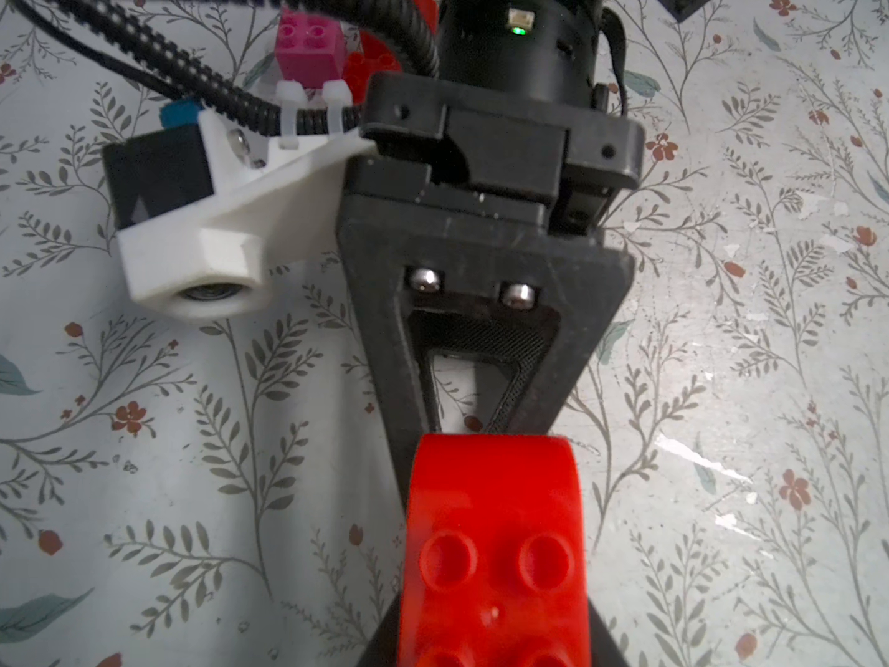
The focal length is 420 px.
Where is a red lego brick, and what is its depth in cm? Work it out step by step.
Pixel: (494, 658)
Edge pixels: (403, 583), (584, 585)
Apparent size = sqrt((584 - 403)**2 + (585 - 583)**2) = 181 px
Actual size ~ 3.2 cm
Distance = focal length * actual size / apparent size = 420 * 3.2 / 181 = 7.4 cm
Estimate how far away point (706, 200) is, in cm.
22.6
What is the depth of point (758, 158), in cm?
23.8
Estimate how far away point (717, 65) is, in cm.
26.3
